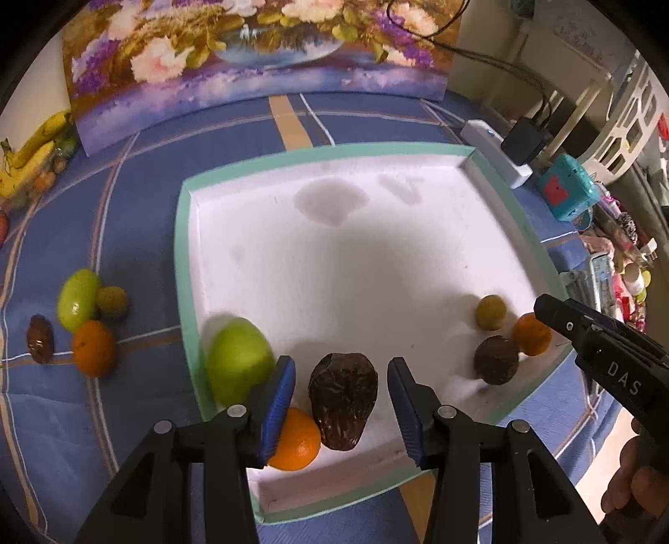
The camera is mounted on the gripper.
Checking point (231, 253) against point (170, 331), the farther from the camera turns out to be point (231, 253).
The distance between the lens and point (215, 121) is 22.8 cm.
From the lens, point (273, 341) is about 15.1 cm away.
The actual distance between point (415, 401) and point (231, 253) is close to 14.9 cm.
